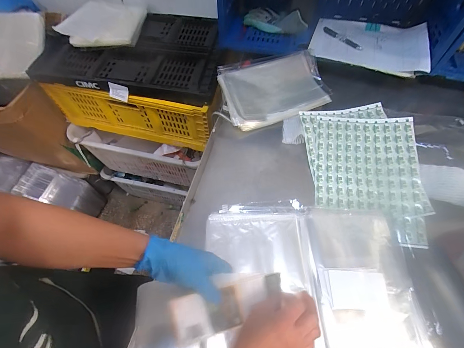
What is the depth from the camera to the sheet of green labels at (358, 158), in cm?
53.8
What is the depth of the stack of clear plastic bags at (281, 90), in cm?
64.8
